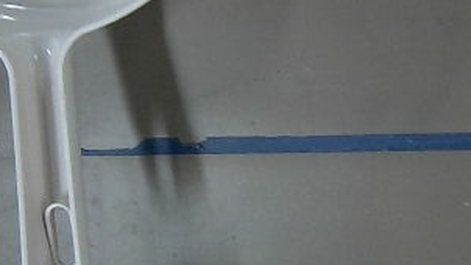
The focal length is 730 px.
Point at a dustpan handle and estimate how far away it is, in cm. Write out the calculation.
Pixel: (52, 233)
Edge pixels: (17, 176), (77, 170)
Size in the image = sqrt((77 - 17)^2 + (176 - 170)^2) = 60 px
True size ≈ 2.9 cm
Distance from the camera = focal length * true size / size in the image = 730 * 2.9 / 60 = 35.3 cm
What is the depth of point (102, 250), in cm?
43.7
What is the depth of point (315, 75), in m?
0.42
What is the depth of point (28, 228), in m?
0.35
